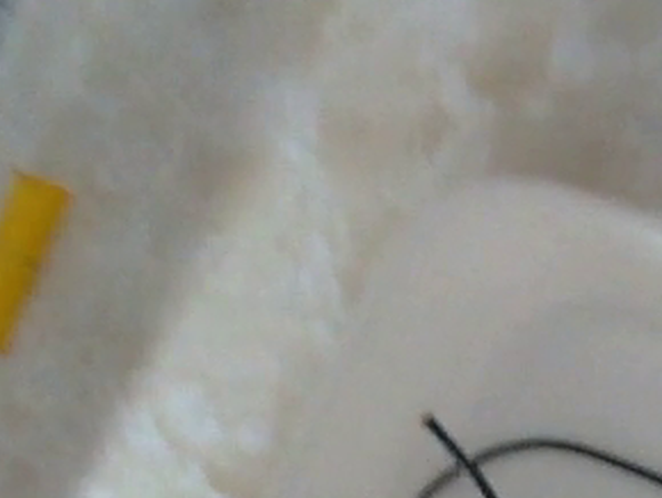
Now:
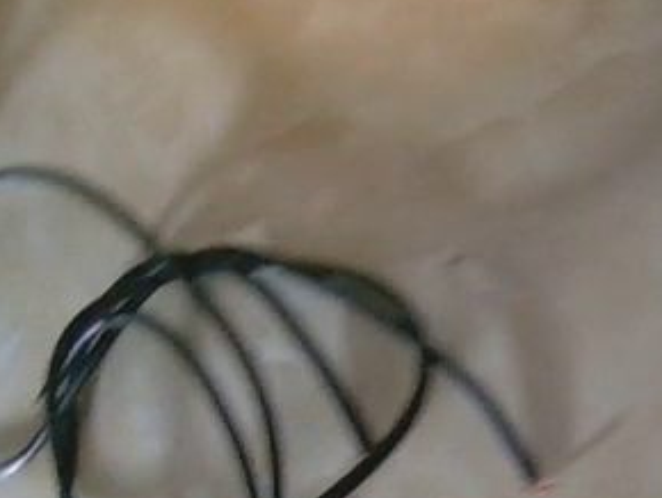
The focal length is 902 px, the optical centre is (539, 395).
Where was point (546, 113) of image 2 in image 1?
out of view
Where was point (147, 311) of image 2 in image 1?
out of view
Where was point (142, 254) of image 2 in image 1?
out of view
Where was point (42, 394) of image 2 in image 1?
out of view
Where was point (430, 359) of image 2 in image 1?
out of view
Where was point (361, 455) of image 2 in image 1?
out of view
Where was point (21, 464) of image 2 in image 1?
out of view
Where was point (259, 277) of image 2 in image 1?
out of view
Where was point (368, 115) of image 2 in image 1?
out of view
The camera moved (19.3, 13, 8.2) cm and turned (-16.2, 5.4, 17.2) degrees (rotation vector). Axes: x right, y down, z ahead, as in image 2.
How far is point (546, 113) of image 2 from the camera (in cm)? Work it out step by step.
Match in image 1: out of view, so can't triangulate
Estimated depth ≈ 16.6 cm
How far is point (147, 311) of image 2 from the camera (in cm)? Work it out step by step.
Match in image 1: out of view, so can't triangulate
Estimated depth ≈ 20.6 cm
